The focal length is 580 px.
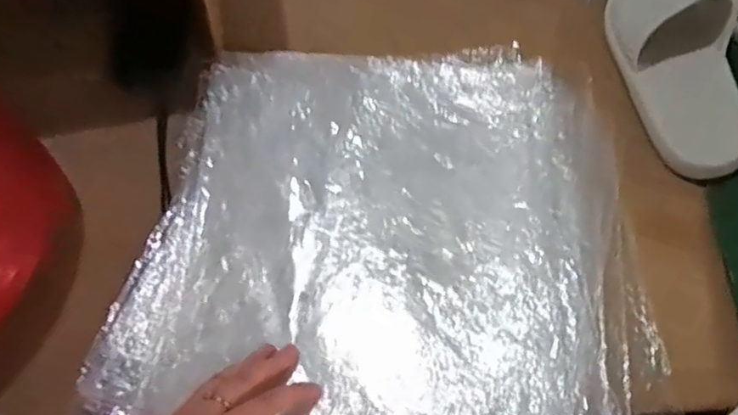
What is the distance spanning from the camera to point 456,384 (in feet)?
1.390

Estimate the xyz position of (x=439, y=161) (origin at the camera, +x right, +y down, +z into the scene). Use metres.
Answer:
(0.068, -0.042, 0.546)

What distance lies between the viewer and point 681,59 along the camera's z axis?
0.589m

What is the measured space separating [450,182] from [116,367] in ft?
1.026

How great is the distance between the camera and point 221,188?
52.5 centimetres

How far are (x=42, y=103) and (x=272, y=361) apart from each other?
1.608 feet

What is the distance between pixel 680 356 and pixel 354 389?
0.874 ft

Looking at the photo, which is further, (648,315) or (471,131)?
(471,131)

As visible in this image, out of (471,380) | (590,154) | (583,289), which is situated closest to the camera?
(471,380)

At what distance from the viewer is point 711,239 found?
505mm

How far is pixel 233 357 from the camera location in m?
0.468

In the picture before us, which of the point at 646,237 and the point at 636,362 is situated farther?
the point at 646,237

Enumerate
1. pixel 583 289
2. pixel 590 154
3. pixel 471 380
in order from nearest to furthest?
pixel 471 380, pixel 583 289, pixel 590 154

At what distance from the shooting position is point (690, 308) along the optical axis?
18.37 inches

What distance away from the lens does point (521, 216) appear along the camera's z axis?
0.489 metres

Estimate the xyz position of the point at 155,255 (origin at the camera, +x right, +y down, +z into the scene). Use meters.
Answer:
(-0.177, 0.043, 0.517)

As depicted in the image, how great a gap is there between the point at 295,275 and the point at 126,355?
14.1cm

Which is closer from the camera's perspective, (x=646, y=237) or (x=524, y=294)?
(x=524, y=294)

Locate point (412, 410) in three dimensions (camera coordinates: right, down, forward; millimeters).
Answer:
(33, 151, 422)

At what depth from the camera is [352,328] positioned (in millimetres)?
469

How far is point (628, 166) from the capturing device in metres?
0.552

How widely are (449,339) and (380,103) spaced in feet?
0.820

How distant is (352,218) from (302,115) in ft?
0.382
